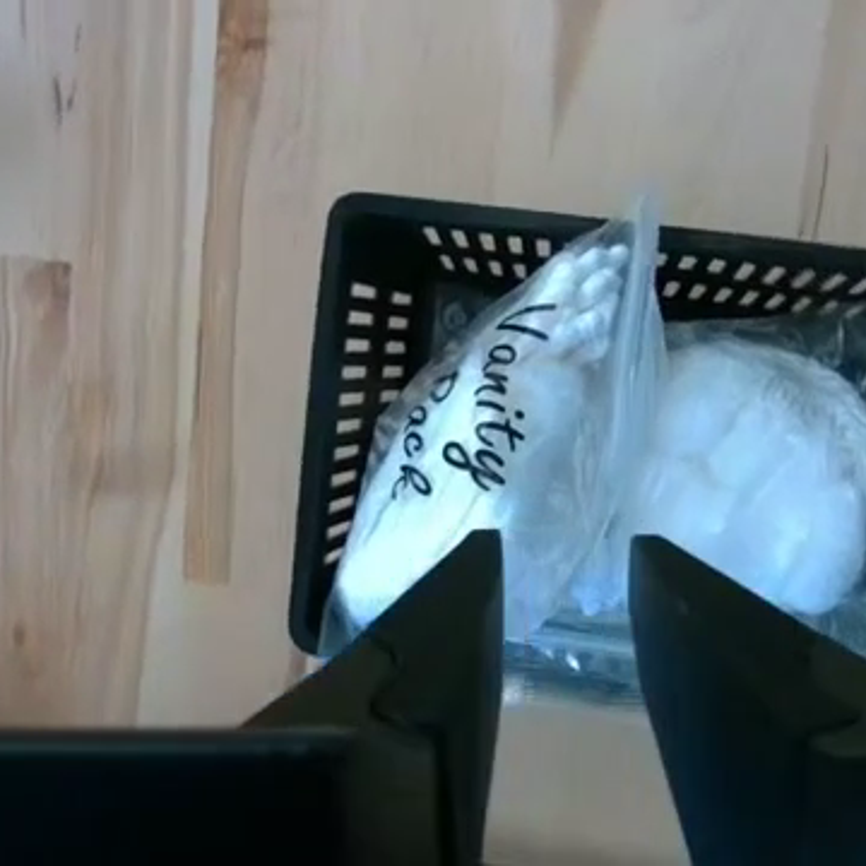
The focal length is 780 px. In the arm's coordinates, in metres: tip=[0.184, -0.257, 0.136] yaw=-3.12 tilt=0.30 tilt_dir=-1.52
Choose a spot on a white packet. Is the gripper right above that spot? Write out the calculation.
White packet: at (511, 431)
Going straight down, the gripper lands at: (545, 527)
Offset right in the image ≈ -0.007 m
Offset up in the image ≈ 0.018 m
Image right, in the arm's axes = (cos(yaw), sin(yaw)) = (cos(-3.12), sin(-3.12)) = (-1.000, -0.022)
Image up, in the arm's axes = (-sin(yaw), cos(yaw)) = (0.022, -1.000)
Move = offset right × image right + offset up × image up = -0.007 × (-1.000, -0.022) + 0.018 × (0.022, -1.000) = (0.007, -0.018) m
Goal = tip + move = (0.184, -0.257) + (0.007, -0.018) = (0.191, -0.275) m
Length of the move = √(0.007² + (-0.018)²) = 0.019 m
Lined up (within 0.02 m)? 0.019 < 0.02, so yes
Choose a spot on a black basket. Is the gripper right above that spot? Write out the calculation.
Black basket: at (419, 253)
Going straight down, the gripper lands at: (545, 527)
Offset right in the image ≈ -0.029 m
Offset up in the image ≈ 0.063 m
Image right, in the arm's axes = (cos(yaw), sin(yaw)) = (cos(-3.12), sin(-3.12)) = (-1.000, -0.022)
Image up, in the arm's axes = (-sin(yaw), cos(yaw)) = (0.022, -1.000)
Move = offset right × image right + offset up × image up = -0.029 × (-1.000, -0.022) + 0.063 × (0.022, -1.000) = (0.030, -0.062) m
Goal = tip + move = (0.184, -0.257) + (0.030, -0.062) = (0.214, -0.319) m
Length of the move = √(0.030² + (-0.062)²) = 0.069 m
Lined up (within 0.02 m)? 0.069 ≥ 0.02, so no
